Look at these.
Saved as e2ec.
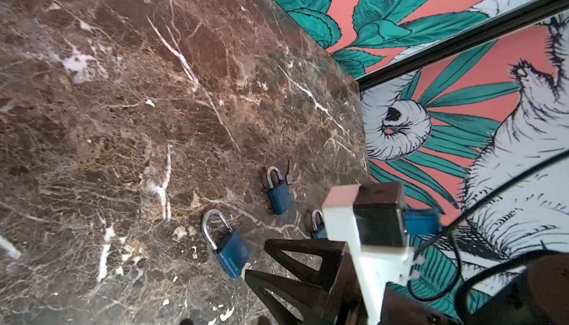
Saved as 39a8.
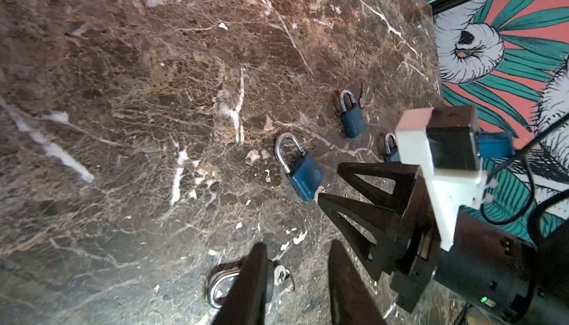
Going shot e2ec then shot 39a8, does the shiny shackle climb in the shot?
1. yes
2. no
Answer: 1
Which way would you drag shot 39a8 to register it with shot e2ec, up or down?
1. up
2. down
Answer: 2
